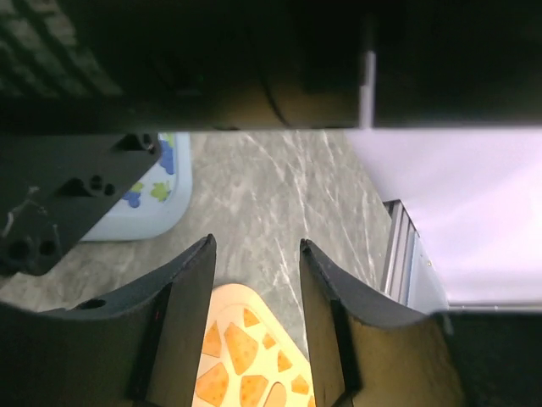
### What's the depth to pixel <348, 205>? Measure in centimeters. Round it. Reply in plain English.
Pixel <348, 205> lies at roughly 39 cm from the camera.

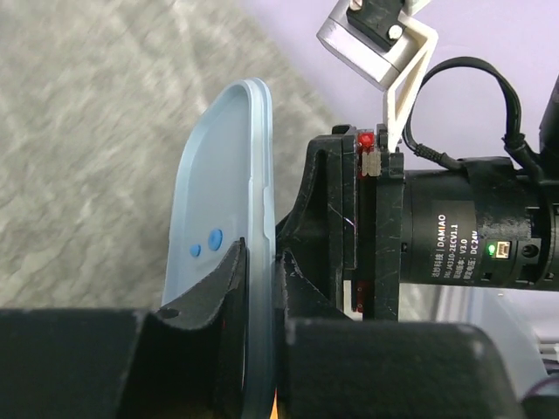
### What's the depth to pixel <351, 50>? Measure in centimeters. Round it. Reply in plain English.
Pixel <351, 50> lies at roughly 15 cm from the camera.

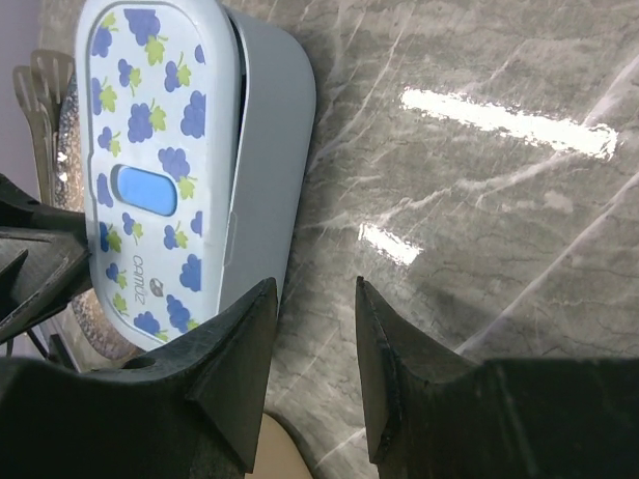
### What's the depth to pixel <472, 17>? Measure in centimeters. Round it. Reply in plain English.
Pixel <472, 17> lies at roughly 14 cm from the camera.

